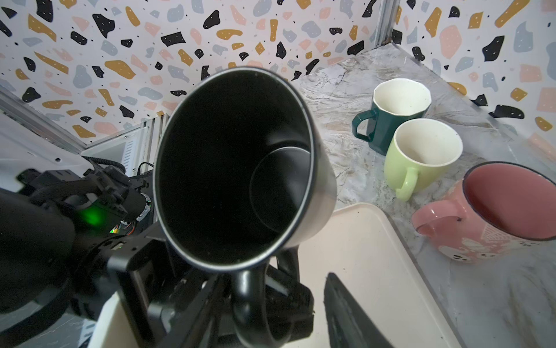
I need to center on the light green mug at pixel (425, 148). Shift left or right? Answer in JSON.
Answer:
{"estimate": "right"}
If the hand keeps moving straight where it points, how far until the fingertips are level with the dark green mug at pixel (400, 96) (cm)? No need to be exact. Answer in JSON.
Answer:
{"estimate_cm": 30}
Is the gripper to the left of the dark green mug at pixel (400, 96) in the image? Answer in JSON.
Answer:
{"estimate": true}
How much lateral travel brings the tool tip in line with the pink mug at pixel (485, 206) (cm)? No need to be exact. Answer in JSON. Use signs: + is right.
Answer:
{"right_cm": 29}
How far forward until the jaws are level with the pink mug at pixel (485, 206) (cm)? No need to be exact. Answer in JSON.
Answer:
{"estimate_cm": 15}
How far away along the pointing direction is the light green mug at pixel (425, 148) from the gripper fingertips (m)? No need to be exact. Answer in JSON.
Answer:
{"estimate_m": 0.23}
